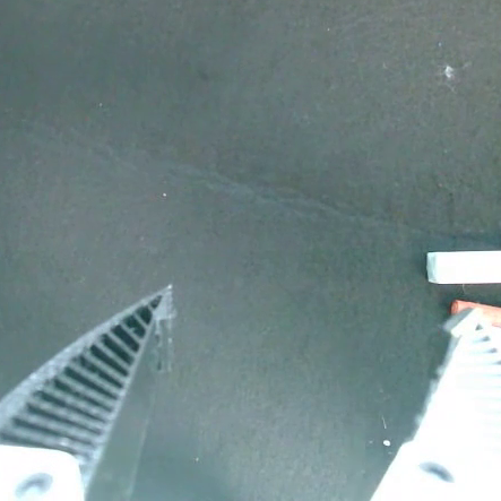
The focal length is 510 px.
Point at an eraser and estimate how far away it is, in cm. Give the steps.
Position in the image: (475, 266)
Opposite edges: (491, 251), (491, 283)
Size in pixels = 283 - 251 = 32 px
Actual size ≈ 1.6 cm
Depth = focal length · actual size / size in pixels = 510 · 1.6 / 32 = 25.5 cm
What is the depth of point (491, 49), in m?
0.279
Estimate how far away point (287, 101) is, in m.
0.288
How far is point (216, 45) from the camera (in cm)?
29.5
